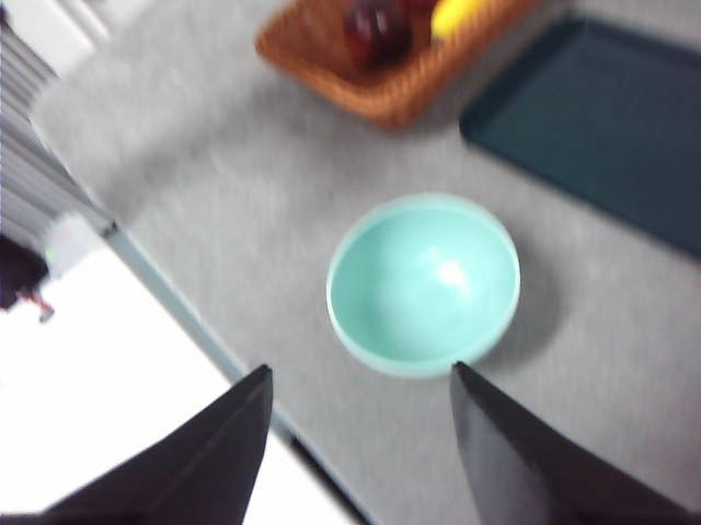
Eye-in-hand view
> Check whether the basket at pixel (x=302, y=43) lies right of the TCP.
no
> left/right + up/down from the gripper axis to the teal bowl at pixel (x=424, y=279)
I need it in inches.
right: 1.8 in and down: 2.7 in
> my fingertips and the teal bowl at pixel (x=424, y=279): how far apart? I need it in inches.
9.4 in
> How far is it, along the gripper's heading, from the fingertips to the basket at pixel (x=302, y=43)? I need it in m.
0.432 m
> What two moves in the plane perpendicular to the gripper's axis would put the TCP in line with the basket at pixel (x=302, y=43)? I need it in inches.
left: 2.2 in and up: 3.8 in
